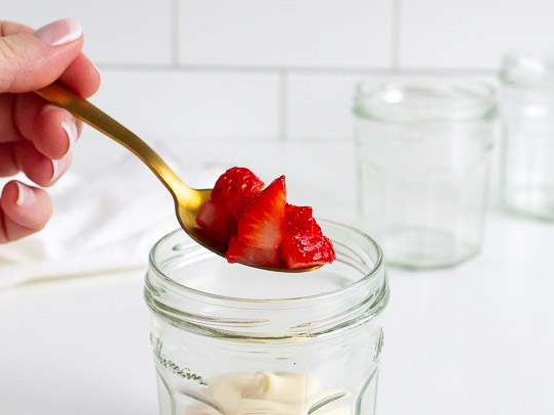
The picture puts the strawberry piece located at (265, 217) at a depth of 47.5 centimeters.
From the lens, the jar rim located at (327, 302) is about 45.4 centimeters away.
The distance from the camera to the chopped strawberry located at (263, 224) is 47.6 centimeters.
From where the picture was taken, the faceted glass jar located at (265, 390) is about 46.2 centimeters away.
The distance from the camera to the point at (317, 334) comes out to 45.6 centimeters.
